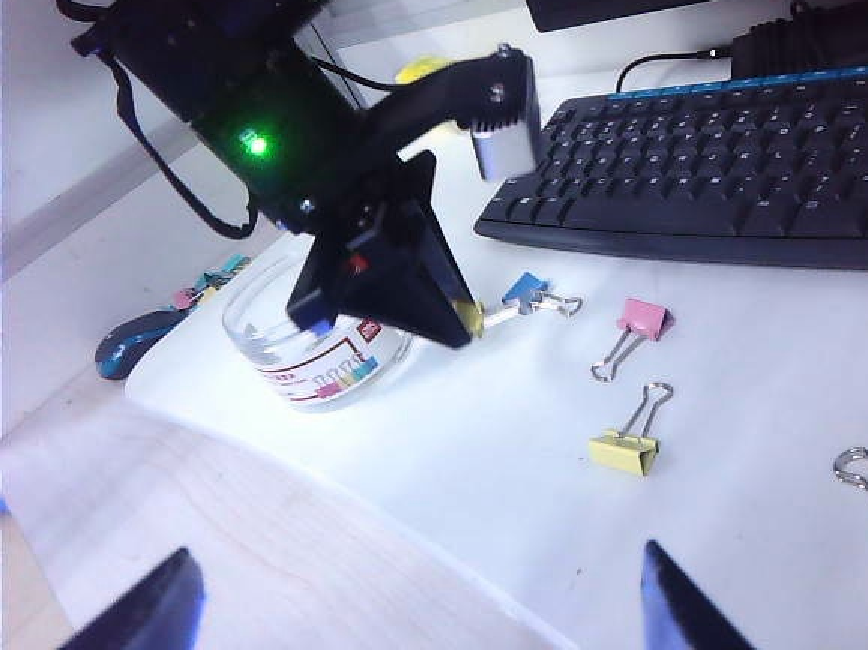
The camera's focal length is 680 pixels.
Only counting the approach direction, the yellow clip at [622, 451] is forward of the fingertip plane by six inches.
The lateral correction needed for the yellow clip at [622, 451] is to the right.
